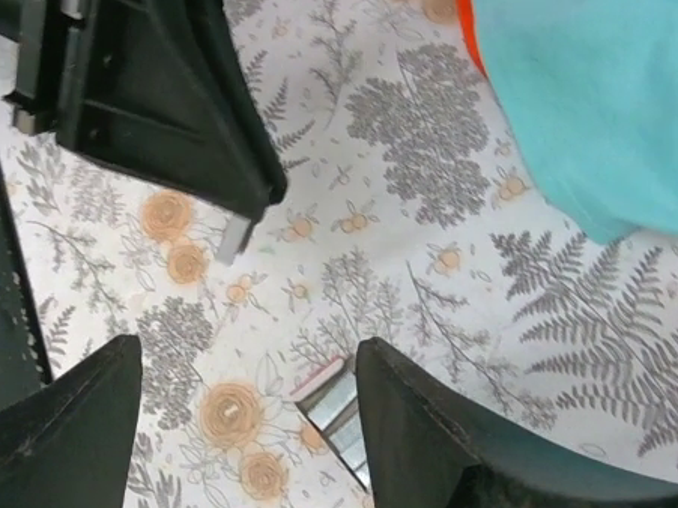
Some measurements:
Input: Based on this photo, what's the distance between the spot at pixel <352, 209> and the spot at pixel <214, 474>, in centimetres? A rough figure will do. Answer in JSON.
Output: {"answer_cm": 19}
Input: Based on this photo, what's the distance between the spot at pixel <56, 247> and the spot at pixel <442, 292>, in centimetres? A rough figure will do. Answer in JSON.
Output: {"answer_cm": 27}
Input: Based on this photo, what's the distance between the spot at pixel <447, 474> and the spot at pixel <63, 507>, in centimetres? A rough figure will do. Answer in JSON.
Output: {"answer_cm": 5}
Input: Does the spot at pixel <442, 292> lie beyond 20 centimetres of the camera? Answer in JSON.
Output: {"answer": true}
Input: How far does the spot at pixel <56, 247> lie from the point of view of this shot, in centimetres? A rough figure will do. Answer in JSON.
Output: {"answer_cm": 45}
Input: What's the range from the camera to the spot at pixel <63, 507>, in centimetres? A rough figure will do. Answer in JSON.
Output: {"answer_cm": 8}
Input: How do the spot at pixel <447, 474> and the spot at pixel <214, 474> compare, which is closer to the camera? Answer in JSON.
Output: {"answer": "spot at pixel <447, 474>"}
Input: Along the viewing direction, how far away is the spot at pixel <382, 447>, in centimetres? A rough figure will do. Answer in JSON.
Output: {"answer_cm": 12}
